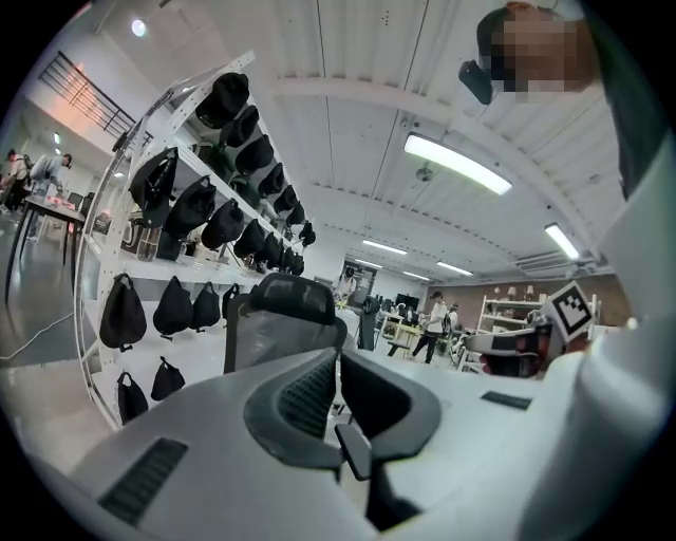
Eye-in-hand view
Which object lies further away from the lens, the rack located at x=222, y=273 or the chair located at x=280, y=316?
the rack
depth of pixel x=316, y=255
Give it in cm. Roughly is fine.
about 512 centimetres
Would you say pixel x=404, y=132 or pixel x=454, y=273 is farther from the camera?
pixel x=454, y=273
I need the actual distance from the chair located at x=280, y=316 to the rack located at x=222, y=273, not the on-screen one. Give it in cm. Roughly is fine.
about 48 centimetres
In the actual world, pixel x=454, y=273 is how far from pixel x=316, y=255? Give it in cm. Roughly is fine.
about 456 centimetres
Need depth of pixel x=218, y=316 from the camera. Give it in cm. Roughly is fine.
about 64 centimetres
